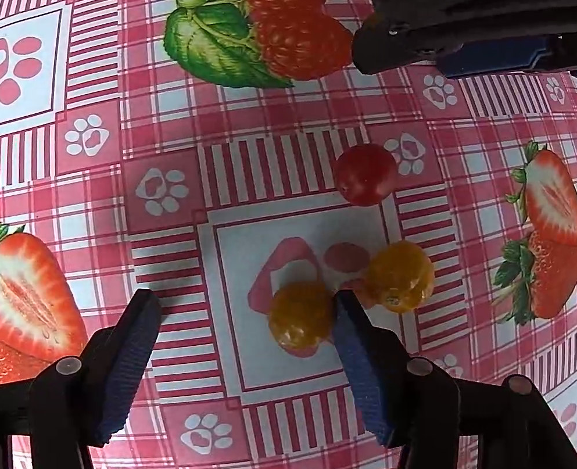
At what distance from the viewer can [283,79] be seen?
0.14 m

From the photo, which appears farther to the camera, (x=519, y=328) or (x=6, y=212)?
(x=519, y=328)

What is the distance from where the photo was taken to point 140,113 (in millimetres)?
127

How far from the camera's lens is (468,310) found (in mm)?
139

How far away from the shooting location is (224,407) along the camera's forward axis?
121mm

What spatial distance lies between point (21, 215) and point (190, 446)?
0.11 meters

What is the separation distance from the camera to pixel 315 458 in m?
0.12

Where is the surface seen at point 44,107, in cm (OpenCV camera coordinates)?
(-10.4, -5.3, 12.1)

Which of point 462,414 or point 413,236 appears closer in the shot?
point 462,414

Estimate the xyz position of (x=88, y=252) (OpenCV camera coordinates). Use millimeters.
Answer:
(-74, 8, 119)

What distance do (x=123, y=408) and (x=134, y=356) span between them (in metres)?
0.02

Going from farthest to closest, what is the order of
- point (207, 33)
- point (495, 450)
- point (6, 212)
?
point (207, 33), point (6, 212), point (495, 450)

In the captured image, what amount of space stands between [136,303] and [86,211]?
1.77 inches

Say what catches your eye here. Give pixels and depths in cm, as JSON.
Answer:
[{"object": "yellow tomato", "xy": [299, 315], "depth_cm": 11.5}, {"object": "red tomato", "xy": [364, 174], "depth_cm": 12.0}]

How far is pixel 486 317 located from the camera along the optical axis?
0.14 m

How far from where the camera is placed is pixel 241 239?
0.13 m

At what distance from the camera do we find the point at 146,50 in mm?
130

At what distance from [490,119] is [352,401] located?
0.470ft
